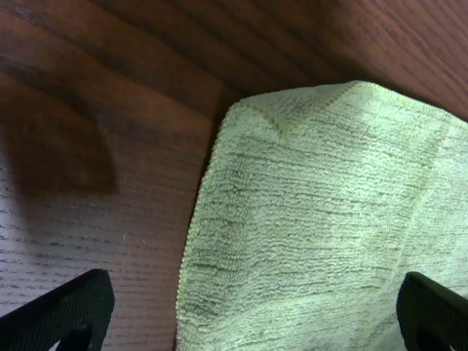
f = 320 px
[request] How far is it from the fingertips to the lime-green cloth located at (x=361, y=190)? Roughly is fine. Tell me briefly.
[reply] approx 4 inches
